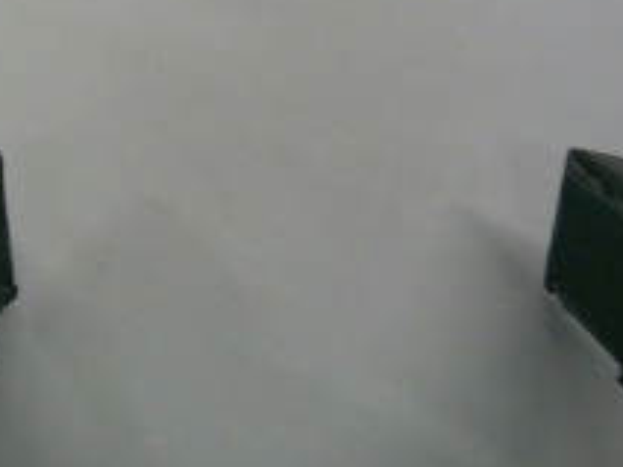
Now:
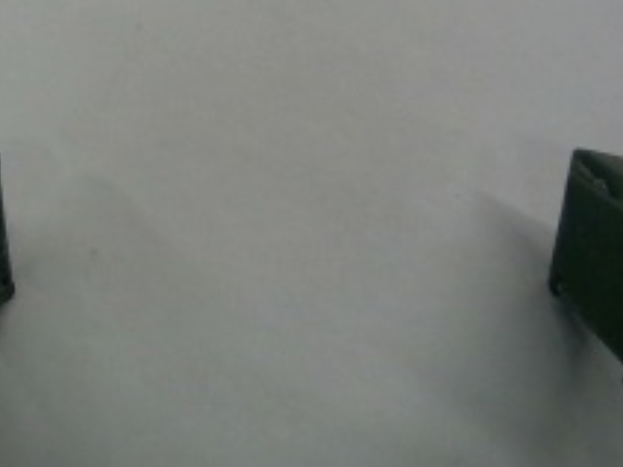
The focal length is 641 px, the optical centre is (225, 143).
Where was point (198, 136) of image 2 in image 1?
[197, 151]
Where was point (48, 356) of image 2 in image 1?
[55, 362]
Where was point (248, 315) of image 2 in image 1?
[245, 321]
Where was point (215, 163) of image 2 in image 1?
[214, 176]
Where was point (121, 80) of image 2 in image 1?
[125, 99]
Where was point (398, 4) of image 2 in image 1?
[391, 19]
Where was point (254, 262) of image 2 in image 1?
[251, 271]
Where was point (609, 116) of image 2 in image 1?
[599, 123]
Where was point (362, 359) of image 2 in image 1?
[356, 363]
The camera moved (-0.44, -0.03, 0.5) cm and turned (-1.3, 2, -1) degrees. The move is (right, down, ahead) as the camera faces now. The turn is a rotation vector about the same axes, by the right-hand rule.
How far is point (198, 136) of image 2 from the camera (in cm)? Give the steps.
Match in image 1: (197, 151)
Lens distortion: small
Corrected for the turn = (197, 151) rotated by (1.3, -2, 1) degrees = (175, 136)
Shift in x = 175 - 198 = -23 px
Pixels from centre = 175 - 225 = -50 px
Depth = (focal length * move right - pixels from centre * move ahead) / shift = (641 * (-0.44) - (-50) * 0.5) / (-23) = (-282.04 - (-25)) / (-23) = -257.04 / (-23) = 11.2 cm
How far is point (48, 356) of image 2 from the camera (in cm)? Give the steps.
Match in image 1: (55, 362)
Lens distortion: small
Corrected for the turn = (55, 362) rotated by (1.3, -2, 1) degrees = (28, 345)
Shift in x = 28 - 48 = -20 px
Pixels from centre = 28 - 225 = -197 px
Depth = (focal length * move right - pixels from centre * move ahead) / shift = (641 * (-0.44) - (-197) * 0.5) / (-20) = (-282.04 - (-98.5)) / (-20) = -183.54 / (-20) = 9.2 cm
